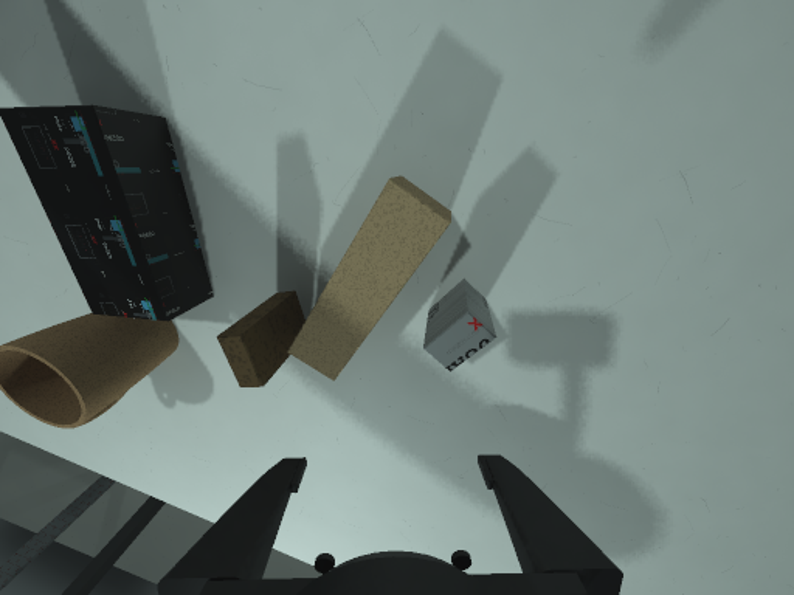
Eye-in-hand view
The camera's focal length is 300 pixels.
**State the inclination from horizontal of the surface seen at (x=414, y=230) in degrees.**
0

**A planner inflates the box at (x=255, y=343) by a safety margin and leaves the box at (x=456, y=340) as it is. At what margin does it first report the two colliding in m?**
0.10

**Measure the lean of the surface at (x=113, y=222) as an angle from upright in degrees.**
90

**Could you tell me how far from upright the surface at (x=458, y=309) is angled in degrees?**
1

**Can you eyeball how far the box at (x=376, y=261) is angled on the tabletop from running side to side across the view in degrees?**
57

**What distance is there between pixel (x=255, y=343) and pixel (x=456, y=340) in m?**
0.13

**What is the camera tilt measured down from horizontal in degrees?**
64

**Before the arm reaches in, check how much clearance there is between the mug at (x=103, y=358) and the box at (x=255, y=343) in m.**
0.11

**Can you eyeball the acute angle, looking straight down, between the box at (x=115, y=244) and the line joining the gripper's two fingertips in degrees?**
90

